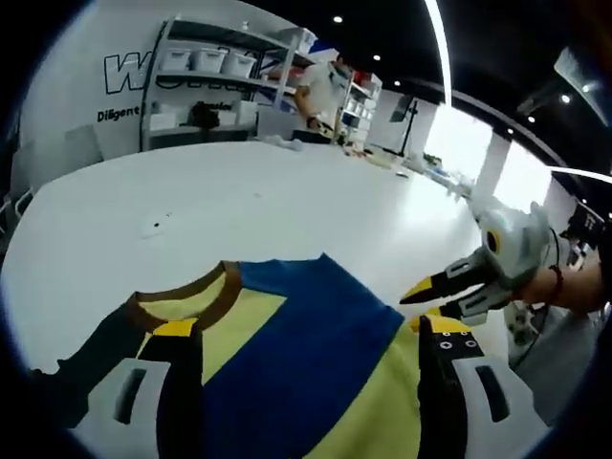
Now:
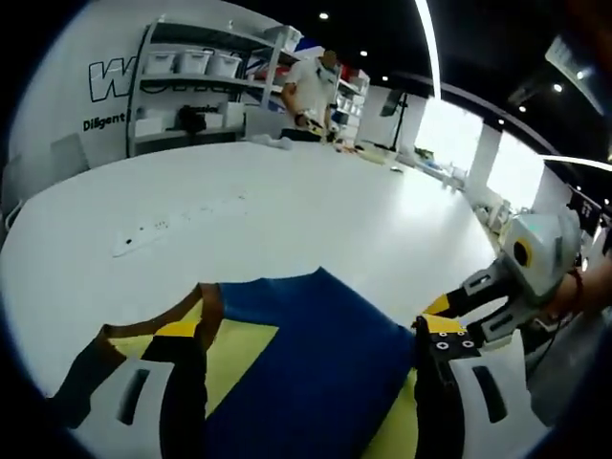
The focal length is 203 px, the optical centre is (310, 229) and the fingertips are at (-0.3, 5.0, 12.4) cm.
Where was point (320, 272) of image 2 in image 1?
[323, 257]
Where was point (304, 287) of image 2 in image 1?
[310, 270]
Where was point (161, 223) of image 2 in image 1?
[180, 212]
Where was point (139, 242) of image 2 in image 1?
[162, 227]
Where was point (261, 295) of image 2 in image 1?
[273, 273]
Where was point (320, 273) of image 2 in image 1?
[323, 258]
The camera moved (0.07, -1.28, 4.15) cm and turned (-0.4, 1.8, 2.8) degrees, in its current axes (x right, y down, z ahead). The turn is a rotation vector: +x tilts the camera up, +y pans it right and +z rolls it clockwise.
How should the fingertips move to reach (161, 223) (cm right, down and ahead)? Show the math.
Match in image 1: (180, 212)
Lens distortion: too large to triangulate
Depth ≈ 25.0 cm
Right of the camera ≈ -22.9 cm
Down from the camera ≈ -0.9 cm
From the fingertips = (right, down, depth) - fingertips = (-22.9, -0.9, 25.0) - (-0.3, 5.0, 12.4) = (-22.6, -5.9, 12.6) cm
Between the fingers? no
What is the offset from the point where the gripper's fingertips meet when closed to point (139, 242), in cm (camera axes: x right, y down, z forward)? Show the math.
Match in image 1: (162, 227)
Lens distortion: too large to triangulate
Depth ≈ 20.3 cm
Right of the camera ≈ -23.4 cm
Down from the camera ≈ 1.8 cm
From the fingertips = (right, down, depth) - fingertips = (-23.4, 1.8, 20.3) - (-0.3, 5.0, 12.4) = (-23.1, -3.2, 7.9) cm
Between the fingers? no
